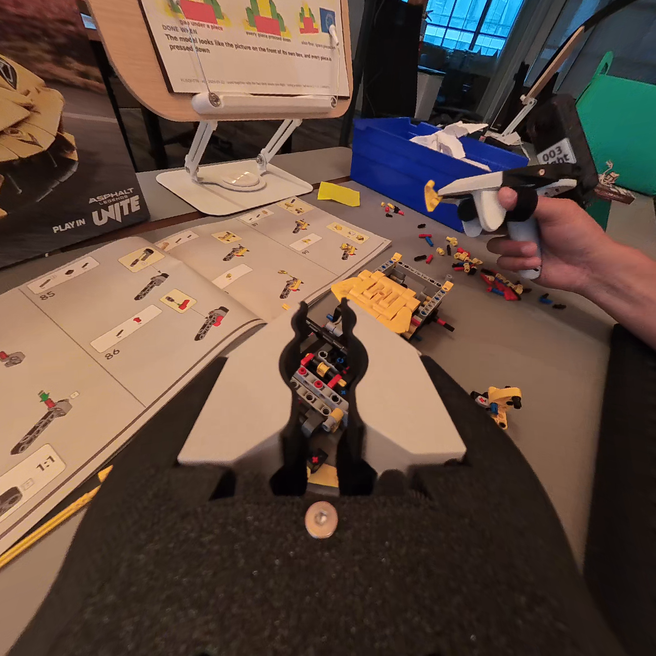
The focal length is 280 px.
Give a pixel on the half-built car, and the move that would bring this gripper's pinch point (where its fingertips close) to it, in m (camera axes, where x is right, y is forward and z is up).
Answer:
(386, 298), offset (0.048, 0.072, 0.010)

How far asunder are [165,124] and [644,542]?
345.4cm

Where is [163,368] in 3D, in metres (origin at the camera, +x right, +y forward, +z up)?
(-0.120, 0.200, -0.029)

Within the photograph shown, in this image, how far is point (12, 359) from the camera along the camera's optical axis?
0.199 metres

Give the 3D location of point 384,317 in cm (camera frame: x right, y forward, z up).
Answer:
(4.3, 20.7, 0.8)

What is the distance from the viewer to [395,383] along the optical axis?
0.084 metres

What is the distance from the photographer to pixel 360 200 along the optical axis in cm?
52.2

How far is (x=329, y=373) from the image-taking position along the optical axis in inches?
8.36

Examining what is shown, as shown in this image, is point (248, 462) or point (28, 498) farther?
point (28, 498)

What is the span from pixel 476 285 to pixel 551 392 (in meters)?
0.166

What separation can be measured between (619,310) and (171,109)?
53.6cm

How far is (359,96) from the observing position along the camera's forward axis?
3333 mm

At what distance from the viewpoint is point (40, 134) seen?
9.50 inches

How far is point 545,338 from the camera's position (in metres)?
0.324

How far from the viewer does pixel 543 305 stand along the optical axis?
374 millimetres

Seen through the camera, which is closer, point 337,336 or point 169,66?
point 337,336

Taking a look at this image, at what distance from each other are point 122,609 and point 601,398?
38.4 centimetres
